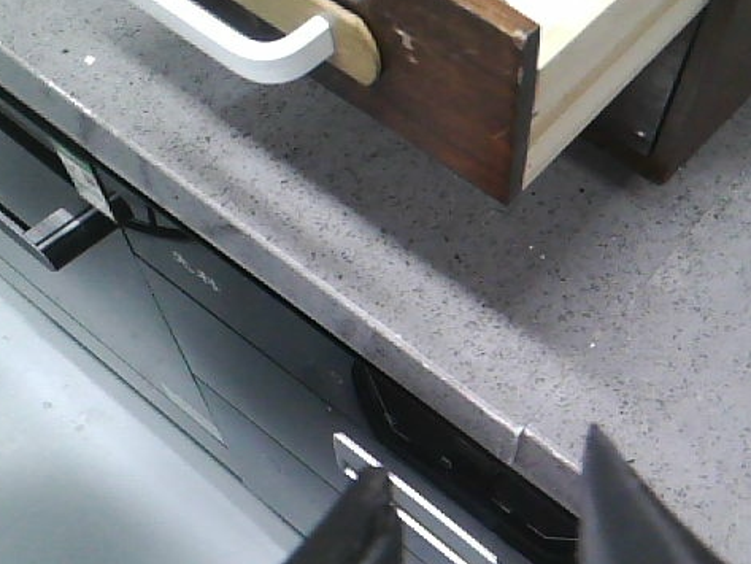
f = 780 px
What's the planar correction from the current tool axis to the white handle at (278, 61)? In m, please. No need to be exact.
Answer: 0.07 metres to the left / 0.05 metres up
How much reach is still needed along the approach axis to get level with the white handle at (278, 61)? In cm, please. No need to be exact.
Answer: 18 centimetres
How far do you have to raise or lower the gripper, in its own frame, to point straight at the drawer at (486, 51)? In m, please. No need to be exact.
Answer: 0.06 metres up
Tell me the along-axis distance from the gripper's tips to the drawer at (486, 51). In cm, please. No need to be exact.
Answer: 15 centimetres
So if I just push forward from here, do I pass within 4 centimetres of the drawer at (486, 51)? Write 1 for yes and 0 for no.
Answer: 0
